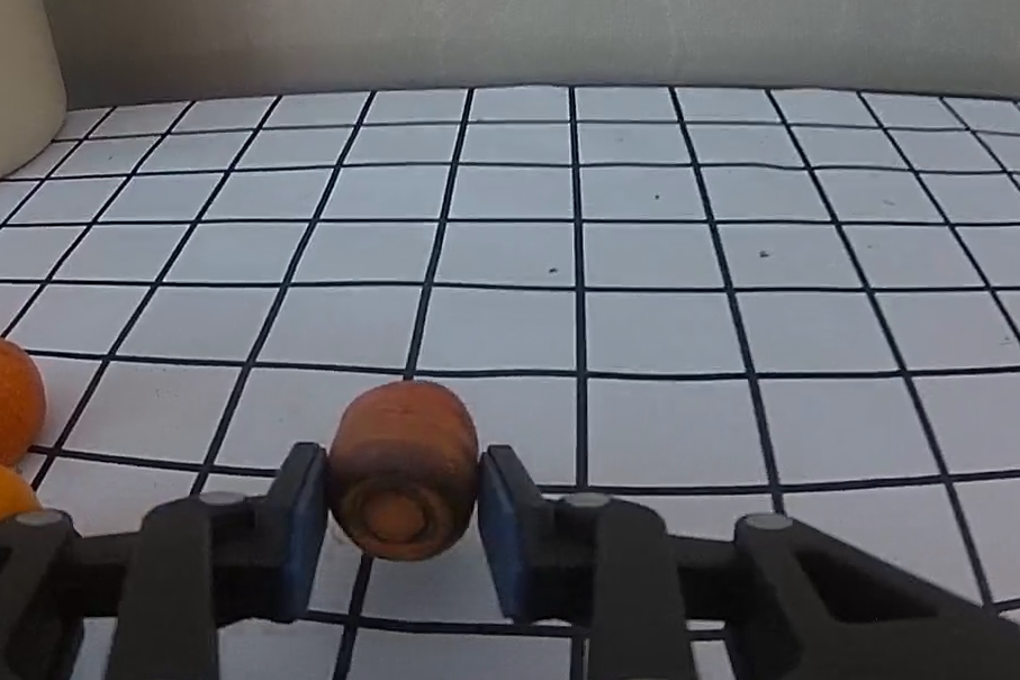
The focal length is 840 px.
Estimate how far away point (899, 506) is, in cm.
17.2
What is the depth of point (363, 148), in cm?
35.5
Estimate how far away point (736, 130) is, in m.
0.340
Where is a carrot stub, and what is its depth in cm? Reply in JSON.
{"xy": [405, 484], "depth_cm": 13.3}
